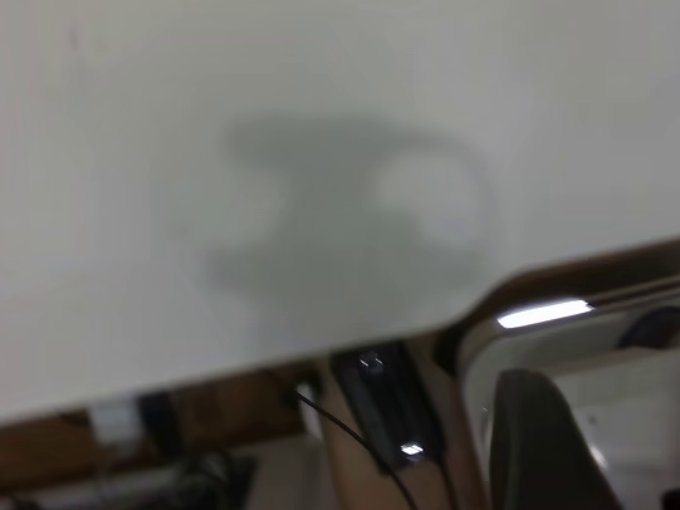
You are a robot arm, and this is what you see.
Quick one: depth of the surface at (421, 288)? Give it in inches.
19.1 in
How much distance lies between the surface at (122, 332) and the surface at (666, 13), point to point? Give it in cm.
38.5 cm
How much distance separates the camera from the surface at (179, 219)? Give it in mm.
485 mm
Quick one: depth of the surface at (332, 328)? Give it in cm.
49.2 cm
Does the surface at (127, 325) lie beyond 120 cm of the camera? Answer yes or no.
No
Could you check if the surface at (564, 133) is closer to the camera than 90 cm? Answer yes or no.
Yes
